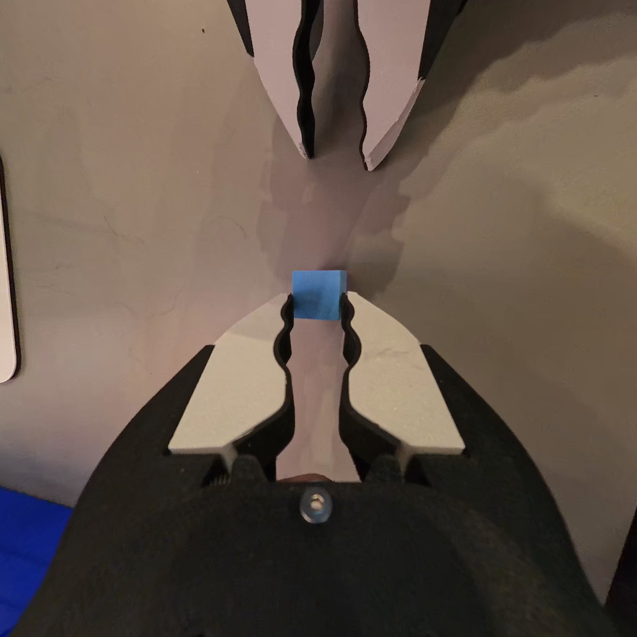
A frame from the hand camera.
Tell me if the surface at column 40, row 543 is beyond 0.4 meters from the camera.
no
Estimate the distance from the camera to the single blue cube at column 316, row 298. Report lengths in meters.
0.138 meters
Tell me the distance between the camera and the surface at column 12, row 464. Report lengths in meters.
0.281 meters
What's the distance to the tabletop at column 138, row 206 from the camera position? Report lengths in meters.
0.209 meters
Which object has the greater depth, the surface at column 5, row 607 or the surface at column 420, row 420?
the surface at column 5, row 607
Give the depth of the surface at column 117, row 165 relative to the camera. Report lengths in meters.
0.208 meters
